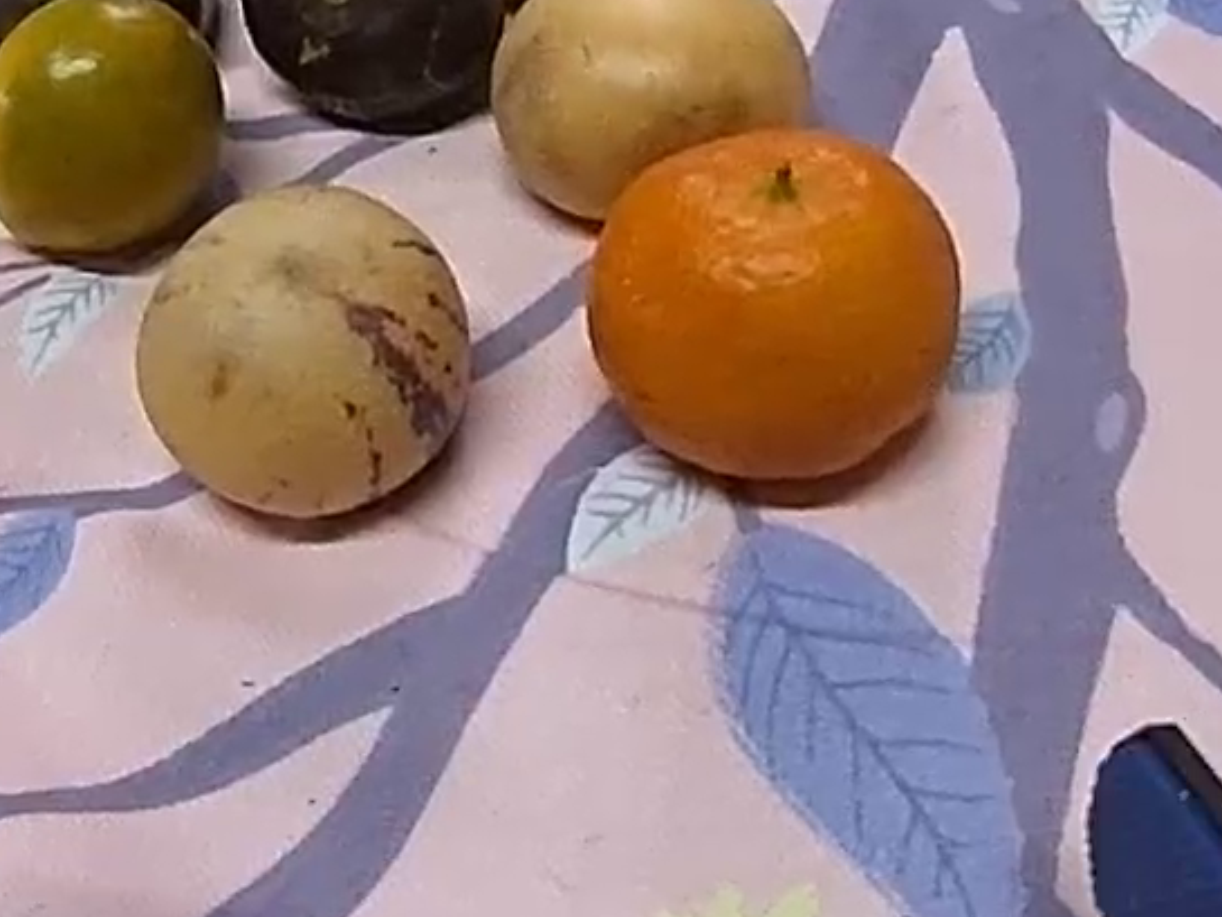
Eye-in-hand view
Swinging the camera left or right: which one points it more at the tan round fruit @ [297, 350]?
=> left
If an object at the centre and the tan round fruit @ [297, 350] were listed from left to right, would the tan round fruit @ [297, 350] be listed after or before the centre object?
=> before
